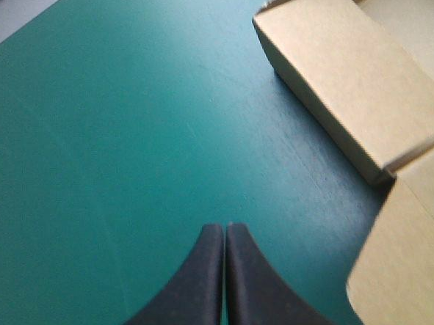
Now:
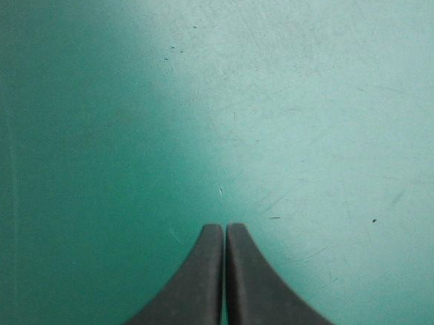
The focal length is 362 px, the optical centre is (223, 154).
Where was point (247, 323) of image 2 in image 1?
on the gripper
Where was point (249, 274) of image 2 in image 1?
on the gripper
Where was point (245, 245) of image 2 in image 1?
on the gripper
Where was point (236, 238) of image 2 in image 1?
on the gripper
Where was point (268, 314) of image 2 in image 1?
on the gripper
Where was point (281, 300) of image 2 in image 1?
on the gripper
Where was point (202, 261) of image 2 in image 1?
on the gripper
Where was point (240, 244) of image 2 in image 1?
on the gripper
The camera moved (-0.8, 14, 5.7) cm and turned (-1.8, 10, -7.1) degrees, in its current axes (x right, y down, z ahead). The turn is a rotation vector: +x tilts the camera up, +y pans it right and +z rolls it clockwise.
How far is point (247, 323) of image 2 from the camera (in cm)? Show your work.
Same point in image 1: it moves with the camera, so can't triangulate
Depth by eye ~ 6.6 cm
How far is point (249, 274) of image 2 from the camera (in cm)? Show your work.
Same point in image 1: it moves with the camera, so can't triangulate
Depth by eye ~ 8.5 cm
